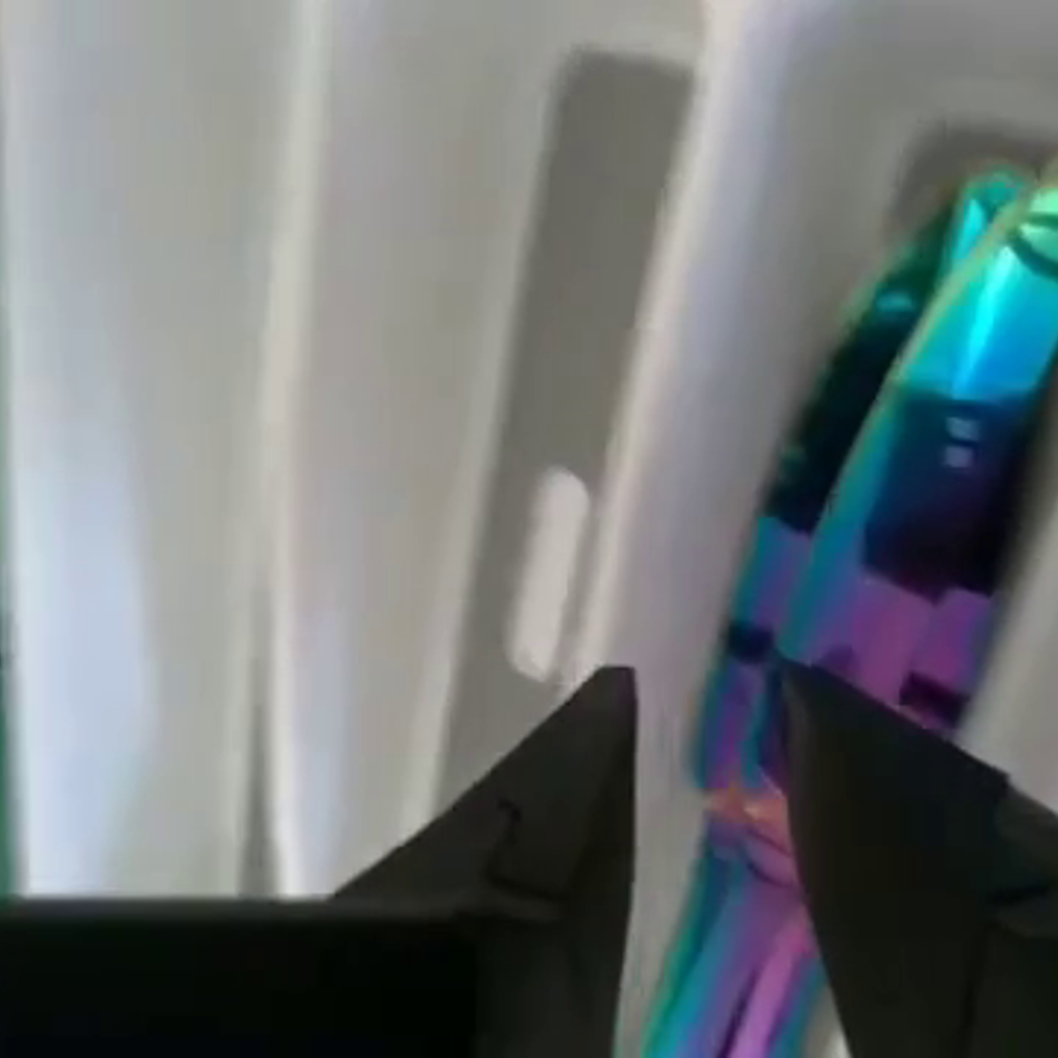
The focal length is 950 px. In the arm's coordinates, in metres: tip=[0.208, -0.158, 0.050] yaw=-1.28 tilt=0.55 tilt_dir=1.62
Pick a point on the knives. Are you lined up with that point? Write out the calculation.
Knives: at (927, 504)
Where the gripper would land: (800, 630)
Offset right in the picture ≈ 0.014 m
Offset up in the picture ≈ 0.018 m
Picture right, in the arm's axes = (cos(yaw), sin(yaw)) = (cos(-1.28), sin(-1.28)) = (0.287, -0.958)
Picture up, in the arm's axes = (-sin(yaw), cos(yaw)) = (0.958, 0.287)
Move = offset right × picture right + offset up × picture up = 0.014 × (0.287, -0.958) + 0.018 × (0.958, 0.287) = (0.021, -0.008) m
New position = tip + move = (0.208, -0.158) + (0.021, -0.008) = (0.229, -0.166) m
Distance to move = √(0.021² + (-0.008)²) = 0.022 m
Lined up (within 0.02 m)? 0.022 ≥ 0.02, so no
